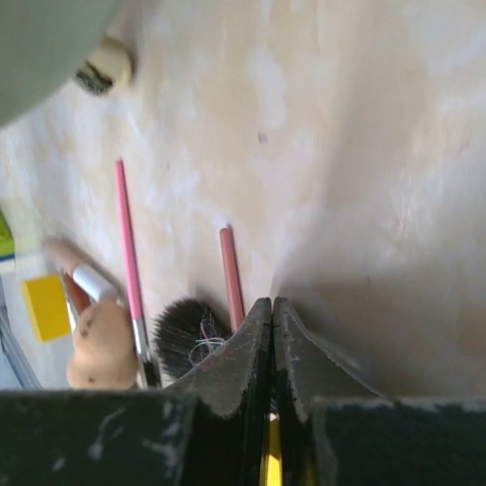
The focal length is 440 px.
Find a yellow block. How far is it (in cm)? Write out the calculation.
Position in the image: (44, 289)
Endpoints: (39, 278), (54, 338)
Apparent size = √((54 - 39)² + (338 - 278)²) = 62 px
Actual size ≈ 4.9 cm
Depth = focal length × actual size / apparent size = 440 × 4.9 / 62 = 34.8 cm
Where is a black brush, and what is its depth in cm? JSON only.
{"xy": [189, 334], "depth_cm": 18.4}
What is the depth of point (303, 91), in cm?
12.5
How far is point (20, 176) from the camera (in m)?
0.373
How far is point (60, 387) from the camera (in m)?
0.445
